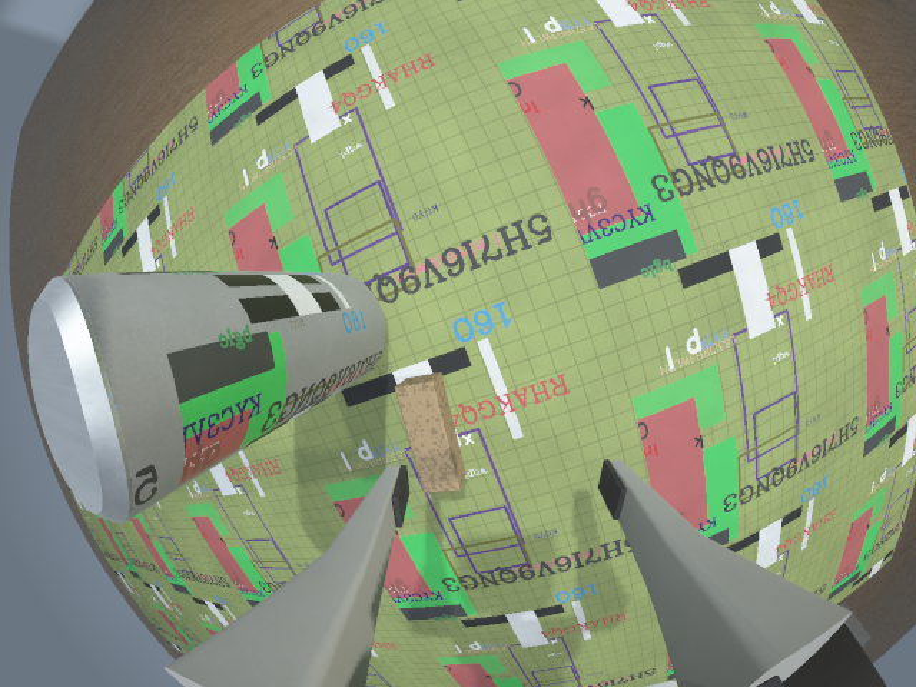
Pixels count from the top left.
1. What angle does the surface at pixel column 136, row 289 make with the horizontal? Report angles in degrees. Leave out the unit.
90
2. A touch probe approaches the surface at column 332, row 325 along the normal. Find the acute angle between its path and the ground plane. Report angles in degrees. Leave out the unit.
0
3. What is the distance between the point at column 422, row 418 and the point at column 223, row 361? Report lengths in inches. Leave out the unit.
3.7
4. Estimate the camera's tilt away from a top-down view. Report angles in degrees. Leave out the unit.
13
